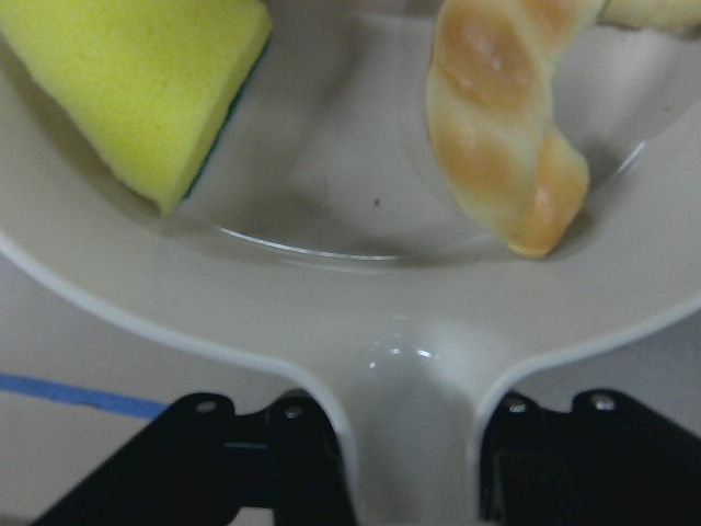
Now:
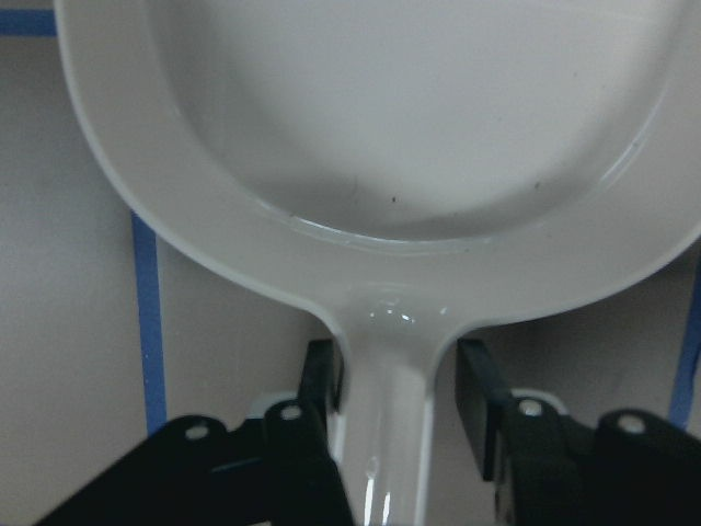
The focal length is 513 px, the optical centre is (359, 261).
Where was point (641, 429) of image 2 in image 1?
on the gripper
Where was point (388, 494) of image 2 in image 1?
out of view
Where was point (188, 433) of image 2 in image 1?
on the gripper
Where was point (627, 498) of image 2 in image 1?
on the gripper
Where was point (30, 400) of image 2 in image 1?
out of view
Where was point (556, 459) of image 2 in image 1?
on the gripper
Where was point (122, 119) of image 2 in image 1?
out of view
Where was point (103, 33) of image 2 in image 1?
out of view
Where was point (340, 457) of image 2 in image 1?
out of view
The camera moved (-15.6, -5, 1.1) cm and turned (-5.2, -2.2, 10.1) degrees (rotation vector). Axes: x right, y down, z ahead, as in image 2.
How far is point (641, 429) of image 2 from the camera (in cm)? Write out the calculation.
In image 1: it moves with the camera, so can't triangulate
Depth by eye ~ 9.7 cm
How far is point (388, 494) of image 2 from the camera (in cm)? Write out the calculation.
In image 1: out of view, so can't triangulate
Depth by eye ~ 14.7 cm
